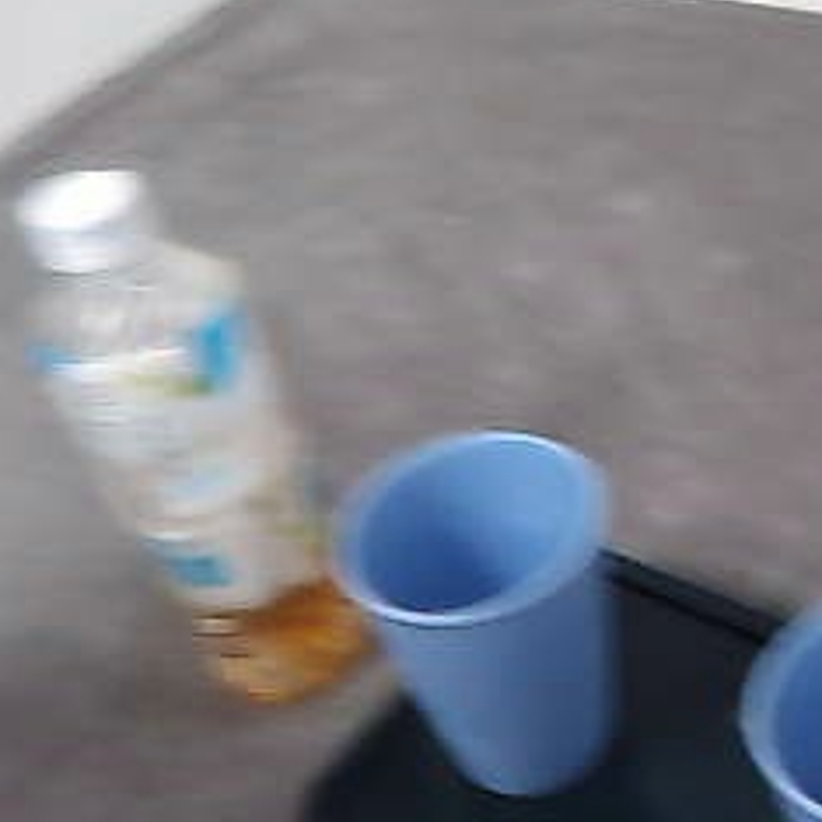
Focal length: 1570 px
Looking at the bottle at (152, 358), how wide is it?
~2.5 inches
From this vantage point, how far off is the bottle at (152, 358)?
~18.8 inches
